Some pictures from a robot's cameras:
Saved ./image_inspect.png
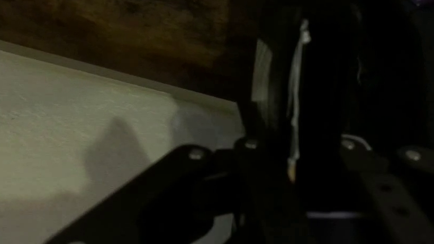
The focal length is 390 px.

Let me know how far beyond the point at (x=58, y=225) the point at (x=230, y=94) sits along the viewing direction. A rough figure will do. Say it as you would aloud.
twenty centimetres

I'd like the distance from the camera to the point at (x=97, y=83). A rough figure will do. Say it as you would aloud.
forty-nine centimetres

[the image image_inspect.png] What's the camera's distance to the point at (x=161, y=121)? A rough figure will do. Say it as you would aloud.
forty-eight centimetres

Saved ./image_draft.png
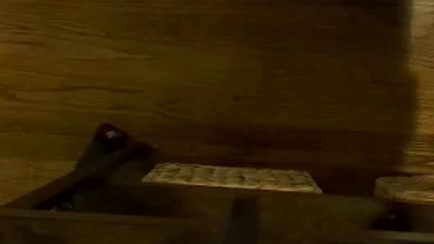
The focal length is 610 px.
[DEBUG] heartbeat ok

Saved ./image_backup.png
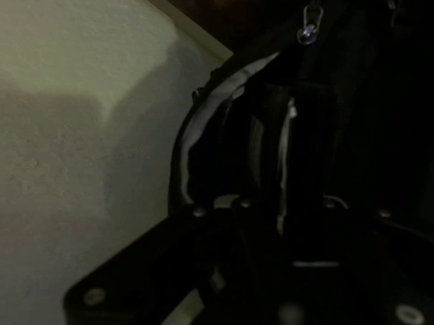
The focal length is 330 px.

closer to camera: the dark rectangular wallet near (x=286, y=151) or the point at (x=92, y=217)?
the dark rectangular wallet near (x=286, y=151)

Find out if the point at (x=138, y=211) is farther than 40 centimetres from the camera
no

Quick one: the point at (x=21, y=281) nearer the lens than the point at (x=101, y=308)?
no

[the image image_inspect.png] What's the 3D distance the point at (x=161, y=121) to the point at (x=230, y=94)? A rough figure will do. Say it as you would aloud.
eleven centimetres

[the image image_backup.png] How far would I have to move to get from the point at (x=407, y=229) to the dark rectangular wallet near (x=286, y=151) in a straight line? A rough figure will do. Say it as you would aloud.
five centimetres

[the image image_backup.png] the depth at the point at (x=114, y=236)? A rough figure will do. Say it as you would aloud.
twenty-one centimetres

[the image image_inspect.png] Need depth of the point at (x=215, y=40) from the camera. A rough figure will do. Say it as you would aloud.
forty-nine centimetres

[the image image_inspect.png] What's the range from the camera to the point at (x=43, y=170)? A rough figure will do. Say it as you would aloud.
thirty-seven centimetres

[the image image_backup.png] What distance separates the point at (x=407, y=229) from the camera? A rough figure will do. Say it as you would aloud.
eleven centimetres

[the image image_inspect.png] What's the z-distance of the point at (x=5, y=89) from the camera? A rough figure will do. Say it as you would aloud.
forty-four centimetres

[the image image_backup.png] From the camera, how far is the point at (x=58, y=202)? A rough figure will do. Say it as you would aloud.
twenty centimetres

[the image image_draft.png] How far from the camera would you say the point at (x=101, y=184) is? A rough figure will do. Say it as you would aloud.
eighty-six centimetres

